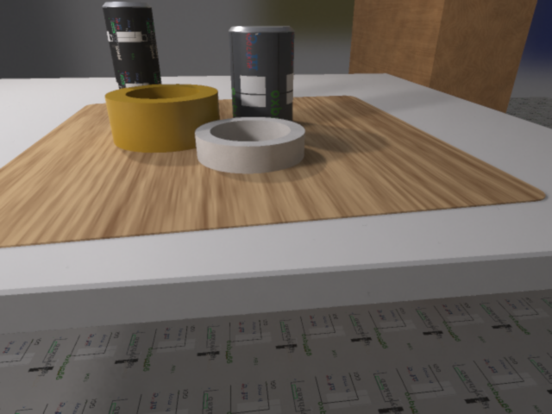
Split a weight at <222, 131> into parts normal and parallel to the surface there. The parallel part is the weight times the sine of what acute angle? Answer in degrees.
Around 90°.

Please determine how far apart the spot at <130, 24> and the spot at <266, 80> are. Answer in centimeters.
Around 16.4 centimetres.

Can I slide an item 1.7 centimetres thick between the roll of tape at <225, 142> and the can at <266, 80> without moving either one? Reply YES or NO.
YES.

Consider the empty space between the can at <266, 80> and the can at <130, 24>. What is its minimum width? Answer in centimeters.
Around 9.1 centimetres.

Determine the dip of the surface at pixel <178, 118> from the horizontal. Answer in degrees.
Around 90°.

